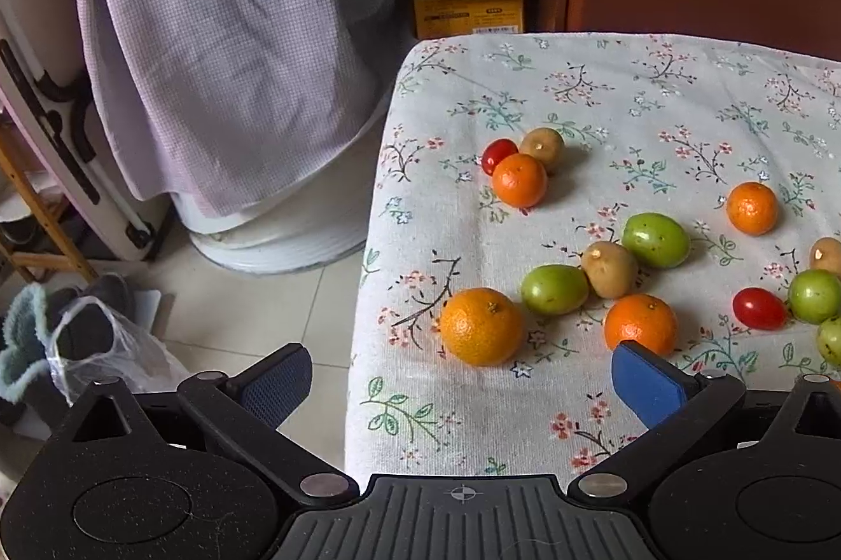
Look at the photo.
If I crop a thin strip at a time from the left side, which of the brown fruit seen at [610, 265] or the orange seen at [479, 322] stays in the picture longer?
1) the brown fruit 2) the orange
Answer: 1
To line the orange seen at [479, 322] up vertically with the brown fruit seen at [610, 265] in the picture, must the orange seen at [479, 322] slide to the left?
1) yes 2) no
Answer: 2
